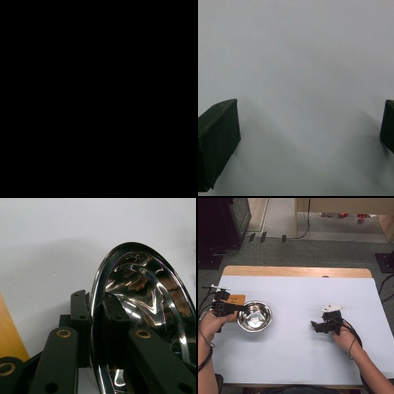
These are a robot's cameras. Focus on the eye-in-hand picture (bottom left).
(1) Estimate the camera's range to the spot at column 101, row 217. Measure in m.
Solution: 0.22 m, roughly.
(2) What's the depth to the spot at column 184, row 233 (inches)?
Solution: The spot at column 184, row 233 sits about 14 in away.
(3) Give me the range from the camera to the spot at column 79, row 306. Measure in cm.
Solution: I'd say 9 cm.
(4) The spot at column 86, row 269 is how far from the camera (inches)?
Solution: The depth is 7 in.
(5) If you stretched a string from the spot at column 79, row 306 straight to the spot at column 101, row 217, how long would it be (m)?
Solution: I get 0.17 m.
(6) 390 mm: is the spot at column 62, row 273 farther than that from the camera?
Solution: no
